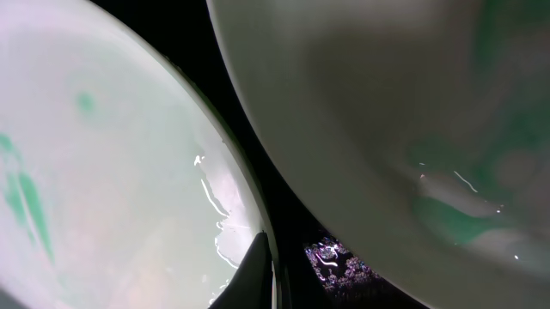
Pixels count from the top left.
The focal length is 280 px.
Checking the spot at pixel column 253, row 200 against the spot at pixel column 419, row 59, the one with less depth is the spot at pixel column 419, row 59.
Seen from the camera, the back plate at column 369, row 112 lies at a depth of 74 mm.
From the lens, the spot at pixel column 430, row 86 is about 69 mm away.
